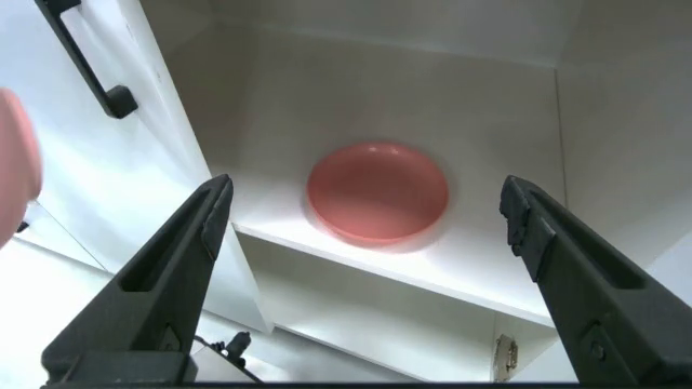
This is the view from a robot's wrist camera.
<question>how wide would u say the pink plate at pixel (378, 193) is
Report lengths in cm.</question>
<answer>15.6 cm</answer>
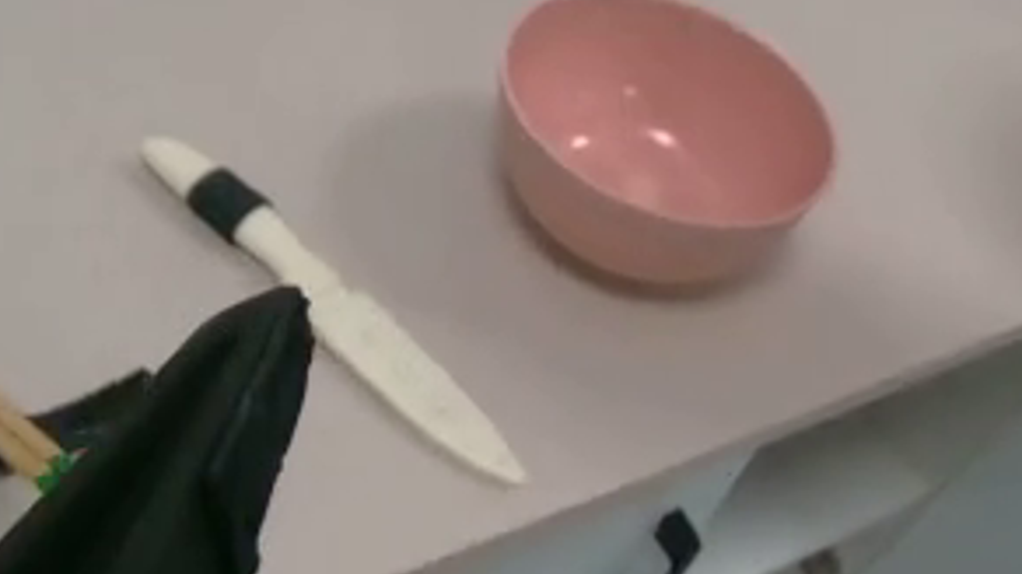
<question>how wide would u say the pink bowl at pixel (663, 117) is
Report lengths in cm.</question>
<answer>13.5 cm</answer>
